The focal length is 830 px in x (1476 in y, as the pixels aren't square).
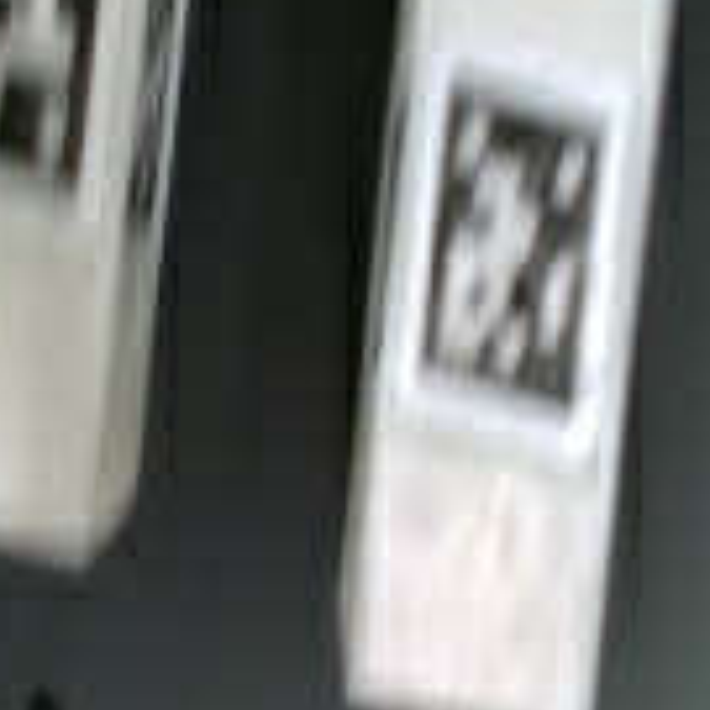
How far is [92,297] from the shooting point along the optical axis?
0.321 feet

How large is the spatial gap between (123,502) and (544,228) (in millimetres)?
62

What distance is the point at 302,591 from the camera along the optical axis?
0.132m

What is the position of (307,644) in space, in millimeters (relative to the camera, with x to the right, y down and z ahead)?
(-7, 26, 132)

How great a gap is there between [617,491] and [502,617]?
42 mm

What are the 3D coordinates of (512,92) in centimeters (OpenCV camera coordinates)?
(1.9, -1.8, 9.8)

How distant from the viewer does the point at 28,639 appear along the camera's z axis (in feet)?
0.422

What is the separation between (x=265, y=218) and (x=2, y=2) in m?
0.044

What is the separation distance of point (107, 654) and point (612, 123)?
3.40 inches

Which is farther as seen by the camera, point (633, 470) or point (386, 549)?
point (633, 470)

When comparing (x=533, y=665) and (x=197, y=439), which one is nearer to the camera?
(x=533, y=665)

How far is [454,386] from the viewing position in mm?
100

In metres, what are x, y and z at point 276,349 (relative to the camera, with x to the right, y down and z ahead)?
(-0.012, 0.000, 0.130)

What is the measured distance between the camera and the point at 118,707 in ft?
0.426

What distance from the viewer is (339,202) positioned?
0.130 metres

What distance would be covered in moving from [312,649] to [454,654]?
0.037m

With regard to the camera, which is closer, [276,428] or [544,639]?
[544,639]

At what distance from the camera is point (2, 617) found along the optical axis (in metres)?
0.128

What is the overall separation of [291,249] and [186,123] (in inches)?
0.77

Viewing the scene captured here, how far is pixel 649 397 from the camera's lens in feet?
0.441

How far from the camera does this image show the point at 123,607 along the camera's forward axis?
12.9 centimetres
